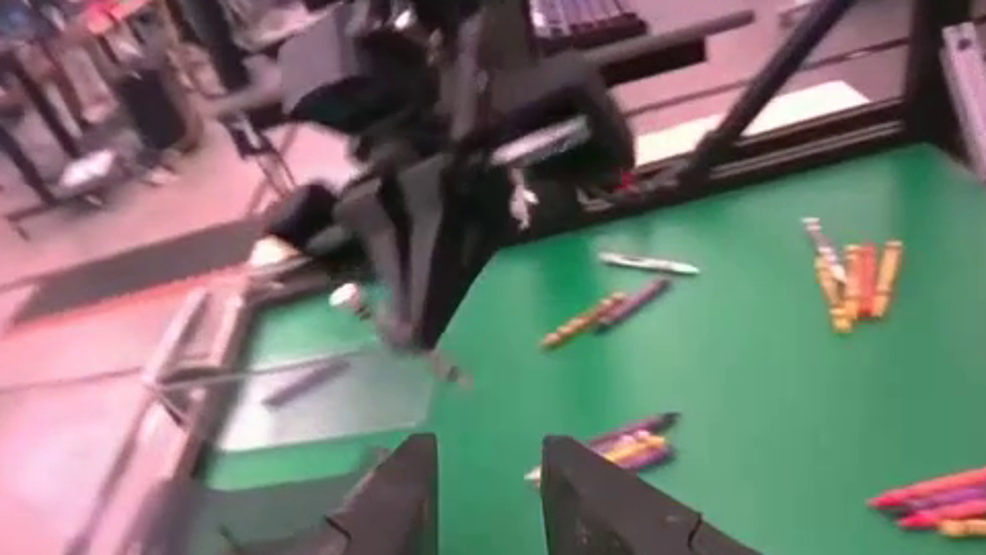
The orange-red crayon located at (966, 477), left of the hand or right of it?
right
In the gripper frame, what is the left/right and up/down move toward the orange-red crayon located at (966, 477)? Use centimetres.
right: 29.7 cm; down: 14.4 cm
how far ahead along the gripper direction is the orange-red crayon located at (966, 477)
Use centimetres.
about 23.5 cm
